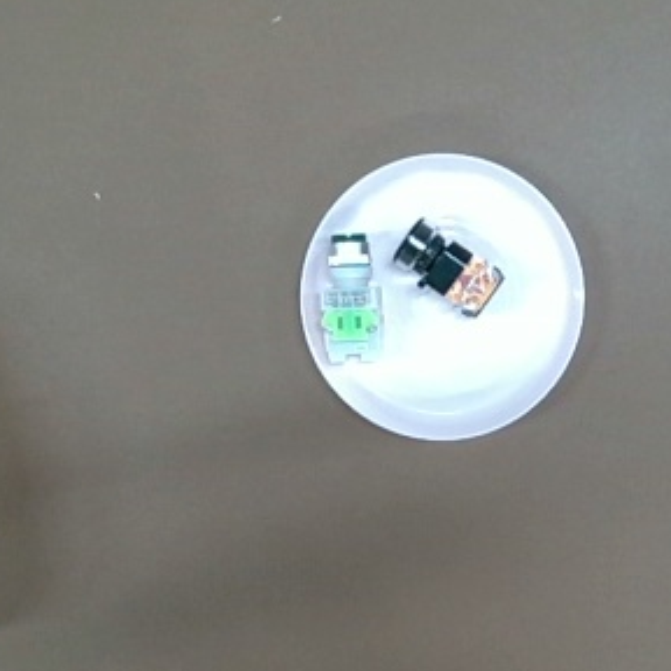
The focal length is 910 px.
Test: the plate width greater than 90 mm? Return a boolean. True
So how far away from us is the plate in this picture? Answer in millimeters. 606 mm.
